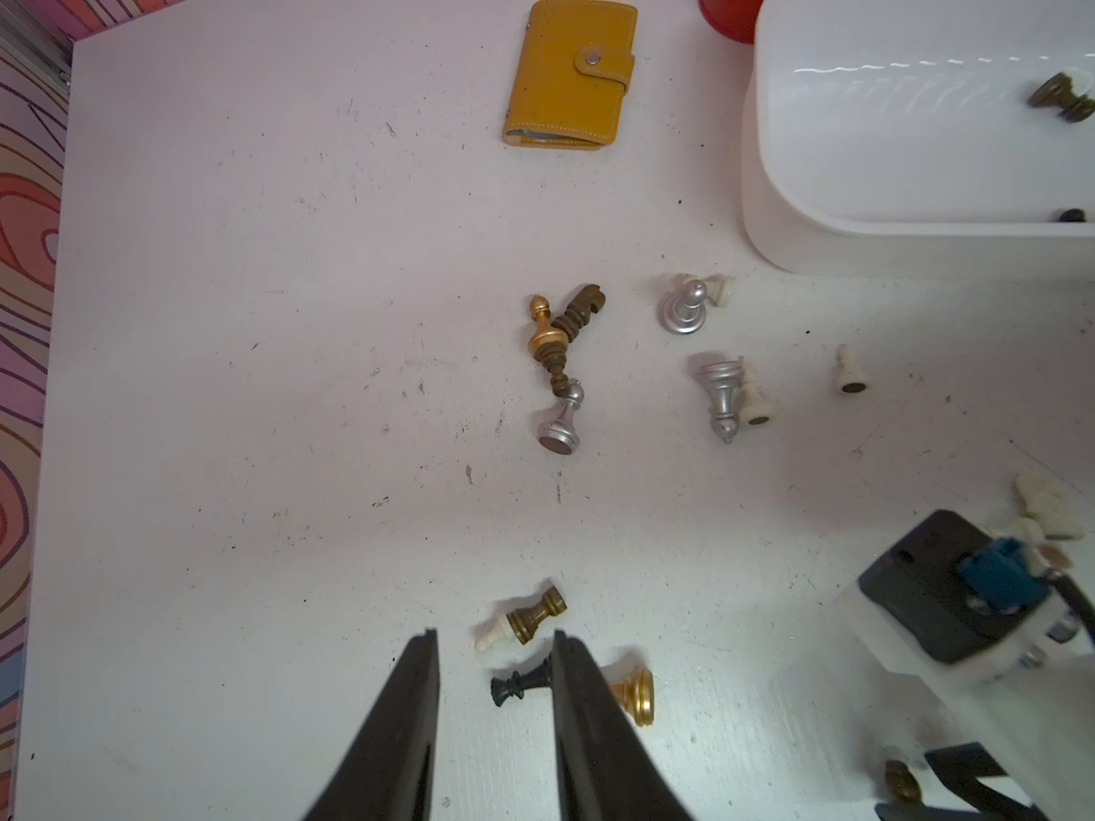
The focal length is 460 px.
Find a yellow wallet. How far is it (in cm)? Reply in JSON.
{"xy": [577, 61], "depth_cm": 31.8}
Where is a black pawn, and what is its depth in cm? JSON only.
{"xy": [536, 679], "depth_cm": 24.4}
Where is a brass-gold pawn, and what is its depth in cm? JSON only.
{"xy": [632, 691], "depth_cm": 22.9}
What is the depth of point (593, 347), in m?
0.29
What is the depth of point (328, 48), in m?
0.39
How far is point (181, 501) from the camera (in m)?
0.32
